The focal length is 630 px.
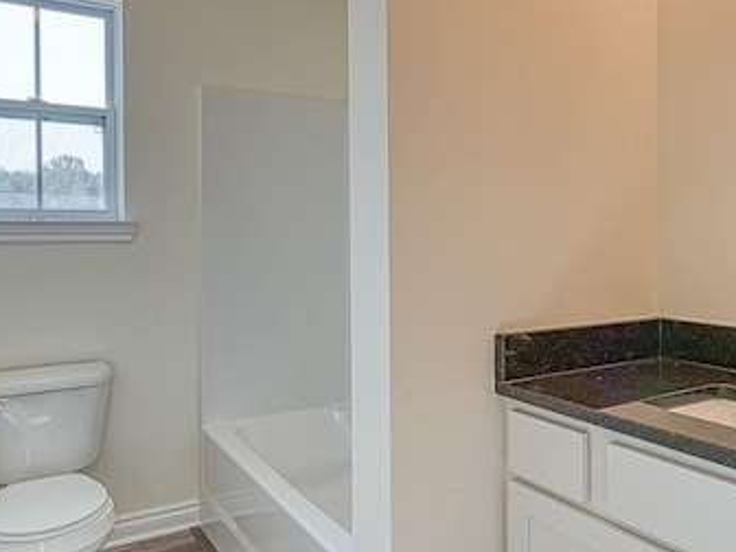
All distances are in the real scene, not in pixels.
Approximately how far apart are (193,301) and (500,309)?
166 centimetres

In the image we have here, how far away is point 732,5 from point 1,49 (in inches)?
96.1

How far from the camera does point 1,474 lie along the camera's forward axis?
2.28 meters

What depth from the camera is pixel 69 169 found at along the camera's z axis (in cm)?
249

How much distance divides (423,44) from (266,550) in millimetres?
1641

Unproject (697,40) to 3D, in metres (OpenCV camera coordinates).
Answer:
(0.86, -0.62, 1.58)

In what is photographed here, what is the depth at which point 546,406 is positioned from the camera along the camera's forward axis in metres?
1.30

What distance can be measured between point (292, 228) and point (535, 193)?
161 centimetres

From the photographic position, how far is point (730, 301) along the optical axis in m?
1.57

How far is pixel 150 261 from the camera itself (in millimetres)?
2617

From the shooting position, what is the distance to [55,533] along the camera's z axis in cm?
191

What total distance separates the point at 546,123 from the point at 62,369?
6.40ft

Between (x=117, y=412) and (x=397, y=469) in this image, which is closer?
(x=397, y=469)

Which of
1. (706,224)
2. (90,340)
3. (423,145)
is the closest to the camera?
(423,145)

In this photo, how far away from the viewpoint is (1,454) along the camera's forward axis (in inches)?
89.1

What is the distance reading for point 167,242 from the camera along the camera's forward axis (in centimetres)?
265

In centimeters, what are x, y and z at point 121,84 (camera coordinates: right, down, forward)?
(-97, -77, 251)

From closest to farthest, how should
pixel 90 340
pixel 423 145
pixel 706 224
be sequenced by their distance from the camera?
pixel 423 145, pixel 706 224, pixel 90 340

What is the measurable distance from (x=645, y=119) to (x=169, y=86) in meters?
1.86

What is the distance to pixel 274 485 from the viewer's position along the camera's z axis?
2.11 metres

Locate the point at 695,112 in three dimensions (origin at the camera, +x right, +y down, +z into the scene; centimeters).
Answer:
(87, -43, 160)

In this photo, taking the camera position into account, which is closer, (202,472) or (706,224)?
(706,224)

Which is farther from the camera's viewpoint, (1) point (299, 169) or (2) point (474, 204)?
(1) point (299, 169)
